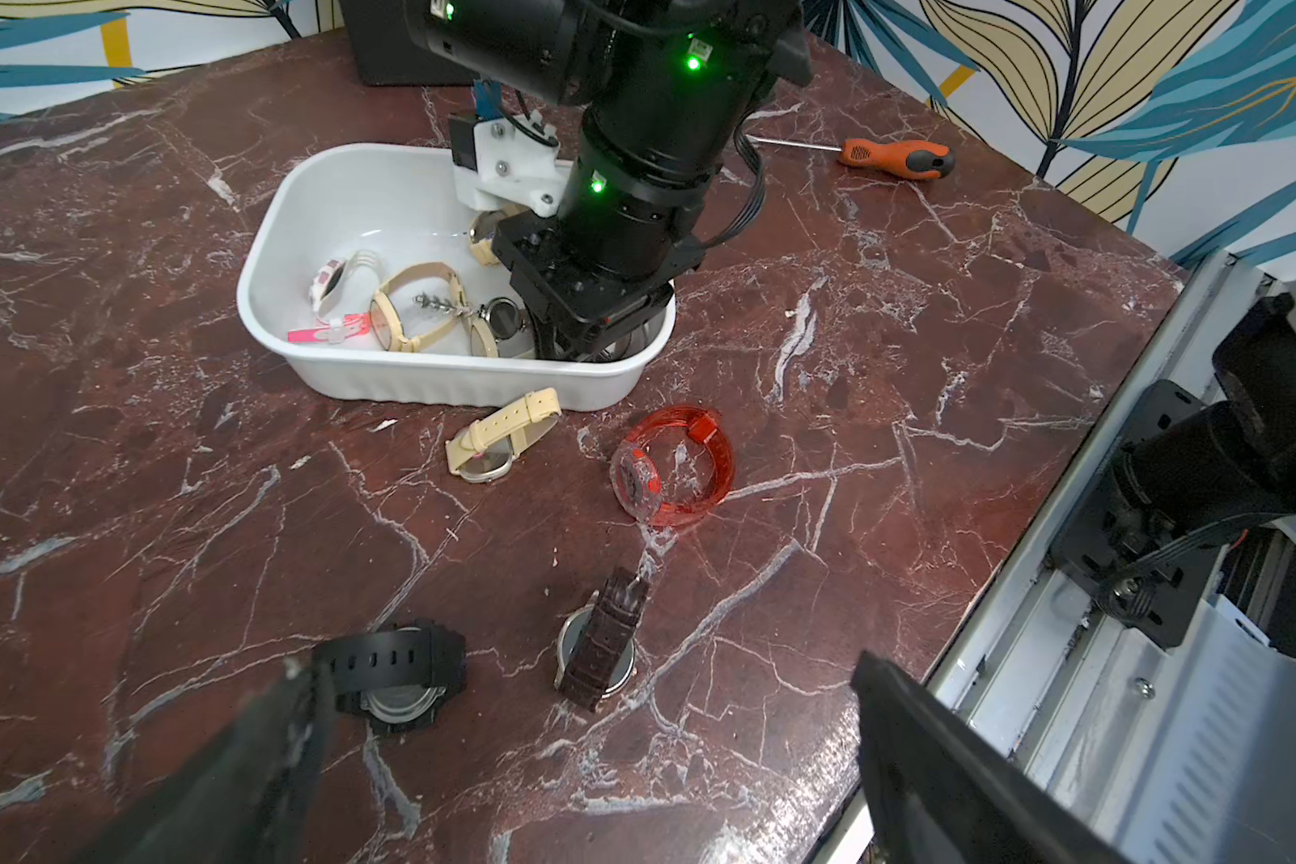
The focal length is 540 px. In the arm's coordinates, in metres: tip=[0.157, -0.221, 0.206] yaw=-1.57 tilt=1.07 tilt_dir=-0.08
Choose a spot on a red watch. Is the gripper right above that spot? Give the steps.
Red watch: pixel (673, 464)
Spot straight below the gripper: (532, 738)
Error right in the picture: about 0.081 m
Error up in the picture: about 0.137 m
Picture right, in the arm's axes = (cos(yaw), sin(yaw)) = (cos(-1.57), sin(-1.57)) = (0.001, -1.000)
Picture up, in the arm's axes = (-sin(yaw), cos(yaw)) = (1.000, 0.001)
Move = error right * picture right + error up * picture up = 0.081 * (0.001, -1.000) + 0.137 * (1.000, 0.001) = (0.137, -0.081) m
Goal = tip + move = (0.157, -0.221) + (0.137, -0.081) = (0.294, -0.302) m
Length of the move = sqrt(0.137^2 + (-0.081)^2) = 0.159 m
Lined up (within 0.02 m)? 0.159 >= 0.02, so no
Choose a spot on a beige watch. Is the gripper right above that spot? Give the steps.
Beige watch: pixel (499, 436)
Spot straight below the gripper: (532, 738)
Error right in the picture: about -0.027 m
Error up in the picture: about 0.132 m
Picture right, in the arm's axes = (cos(yaw), sin(yaw)) = (cos(-1.57), sin(-1.57)) = (0.001, -1.000)
Picture up, in the arm's axes = (-sin(yaw), cos(yaw)) = (1.000, 0.001)
Move = error right * picture right + error up * picture up = -0.027 * (0.001, -1.000) + 0.132 * (1.000, 0.001) = (0.132, 0.027) m
Goal = tip + move = (0.157, -0.221) + (0.132, 0.027) = (0.289, -0.194) m
Length of the move = sqrt(0.132^2 + 0.027^2) = 0.135 m
Lined up (within 0.02 m)? 0.135 >= 0.02, so no
